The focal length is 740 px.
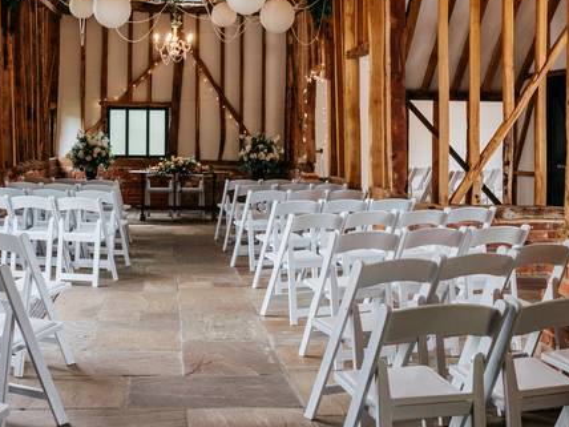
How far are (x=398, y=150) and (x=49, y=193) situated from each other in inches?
153

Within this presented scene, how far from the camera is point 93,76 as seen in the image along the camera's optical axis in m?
14.6

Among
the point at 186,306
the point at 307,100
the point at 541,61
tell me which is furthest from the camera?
the point at 307,100

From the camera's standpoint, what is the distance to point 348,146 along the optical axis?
10266mm

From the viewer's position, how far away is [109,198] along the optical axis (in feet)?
24.9

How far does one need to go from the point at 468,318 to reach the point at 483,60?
8824mm

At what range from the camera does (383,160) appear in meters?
8.75

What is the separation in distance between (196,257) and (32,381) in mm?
4672

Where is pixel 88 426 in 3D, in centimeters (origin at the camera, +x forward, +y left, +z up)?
(355, 94, -100)

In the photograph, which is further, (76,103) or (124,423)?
(76,103)

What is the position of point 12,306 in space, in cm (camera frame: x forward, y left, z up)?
(314, 118, -40)

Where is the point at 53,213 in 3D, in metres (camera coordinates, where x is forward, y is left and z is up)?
(6.34, 2.03, -0.01)

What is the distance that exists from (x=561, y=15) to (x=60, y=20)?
9.31 metres

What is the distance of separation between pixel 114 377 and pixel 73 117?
11.2 meters

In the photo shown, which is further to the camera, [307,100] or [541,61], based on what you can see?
[307,100]

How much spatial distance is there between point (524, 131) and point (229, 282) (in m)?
5.97

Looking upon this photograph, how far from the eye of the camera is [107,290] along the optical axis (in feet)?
22.0

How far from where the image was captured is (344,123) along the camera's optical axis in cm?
1088

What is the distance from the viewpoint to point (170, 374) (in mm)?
4378

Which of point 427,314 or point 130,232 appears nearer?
point 427,314

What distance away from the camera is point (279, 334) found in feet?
17.7

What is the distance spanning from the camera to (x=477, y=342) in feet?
9.70

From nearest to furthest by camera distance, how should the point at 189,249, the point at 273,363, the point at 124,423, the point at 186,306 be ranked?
the point at 124,423 < the point at 273,363 < the point at 186,306 < the point at 189,249
